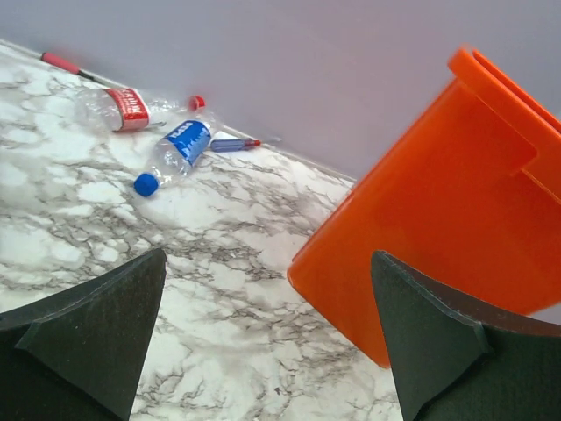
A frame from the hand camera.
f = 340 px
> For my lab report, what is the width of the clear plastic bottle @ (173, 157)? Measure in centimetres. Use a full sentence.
To fit around the clear plastic bottle @ (173, 157), the fingers should spread 6.5 cm.
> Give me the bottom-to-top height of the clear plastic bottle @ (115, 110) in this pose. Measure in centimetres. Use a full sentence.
The clear plastic bottle @ (115, 110) rises 5.2 cm from the work surface.
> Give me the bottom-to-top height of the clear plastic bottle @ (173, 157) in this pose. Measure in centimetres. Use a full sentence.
As it sits, the clear plastic bottle @ (173, 157) is 5.6 cm tall.
